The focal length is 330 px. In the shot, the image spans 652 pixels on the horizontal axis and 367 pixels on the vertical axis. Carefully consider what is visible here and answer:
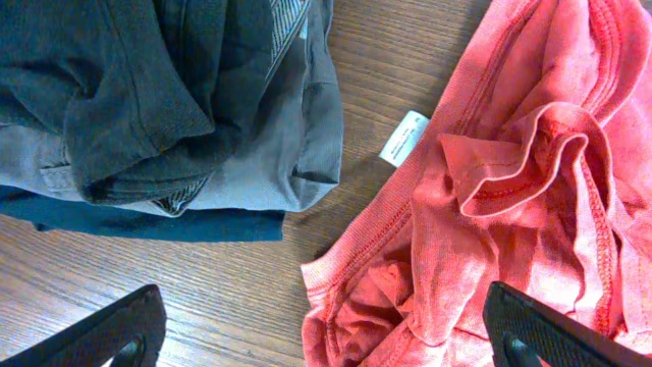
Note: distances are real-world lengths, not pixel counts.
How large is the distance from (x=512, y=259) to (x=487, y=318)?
0.070 m

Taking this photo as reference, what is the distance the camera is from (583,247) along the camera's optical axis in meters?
0.139

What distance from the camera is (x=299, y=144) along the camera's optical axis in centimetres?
15.6

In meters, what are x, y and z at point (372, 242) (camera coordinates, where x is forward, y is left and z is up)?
(0.184, -0.025, -0.032)

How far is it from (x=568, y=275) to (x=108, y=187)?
193 millimetres

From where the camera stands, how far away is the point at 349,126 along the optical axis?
199 mm

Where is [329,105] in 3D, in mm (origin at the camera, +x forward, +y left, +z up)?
(176, -1, 42)

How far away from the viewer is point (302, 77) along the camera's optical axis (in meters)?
0.157

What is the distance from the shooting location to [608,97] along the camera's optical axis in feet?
0.518

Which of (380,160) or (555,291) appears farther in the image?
(380,160)

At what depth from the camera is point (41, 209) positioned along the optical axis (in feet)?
0.631

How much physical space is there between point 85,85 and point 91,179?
2.00 inches

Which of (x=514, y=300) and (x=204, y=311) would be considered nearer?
(x=514, y=300)

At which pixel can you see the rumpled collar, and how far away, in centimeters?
(530, 162), 15.2 centimeters

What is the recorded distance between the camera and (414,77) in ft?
0.647

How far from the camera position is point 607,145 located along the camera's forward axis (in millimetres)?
140

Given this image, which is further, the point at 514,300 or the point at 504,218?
the point at 504,218

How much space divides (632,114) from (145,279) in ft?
0.940
